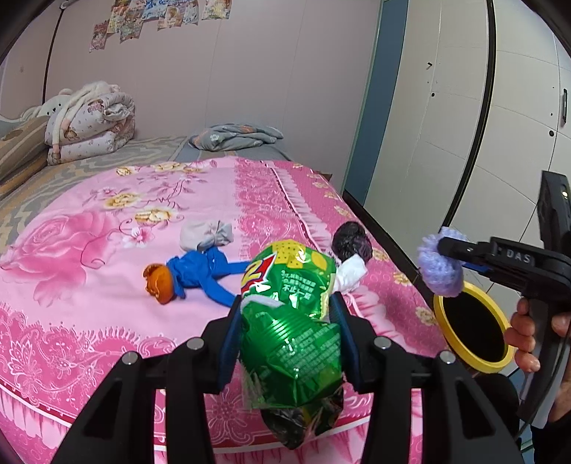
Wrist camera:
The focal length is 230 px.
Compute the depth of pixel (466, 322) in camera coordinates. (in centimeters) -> Somewhere near 41.0 centimeters.
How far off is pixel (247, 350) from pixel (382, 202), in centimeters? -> I get 154.4 centimeters.
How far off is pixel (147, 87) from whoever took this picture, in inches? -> 48.9 inches from the camera.
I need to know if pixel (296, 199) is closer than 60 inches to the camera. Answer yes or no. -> Yes.
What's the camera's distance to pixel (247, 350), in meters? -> Around 0.085 meters.
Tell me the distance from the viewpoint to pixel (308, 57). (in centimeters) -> Its depth is about 134.7 centimeters.
